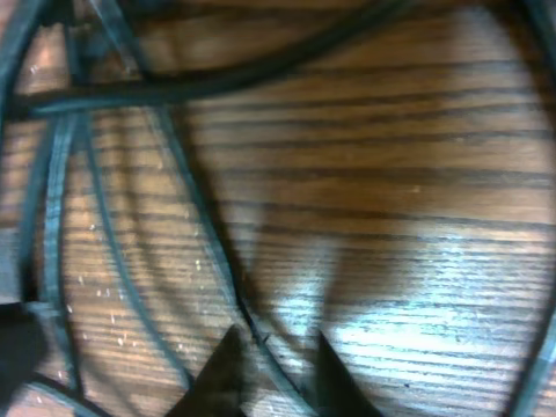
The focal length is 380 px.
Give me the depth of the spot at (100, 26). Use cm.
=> approx. 8.0 centimeters
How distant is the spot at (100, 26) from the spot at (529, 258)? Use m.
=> approx. 0.105 meters
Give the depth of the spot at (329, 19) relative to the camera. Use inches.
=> approx. 2.7 inches
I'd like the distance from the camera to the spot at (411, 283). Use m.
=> approx. 0.090 meters
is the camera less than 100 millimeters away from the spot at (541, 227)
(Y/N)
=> Y
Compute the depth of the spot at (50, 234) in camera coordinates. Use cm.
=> approx. 11.0 centimeters
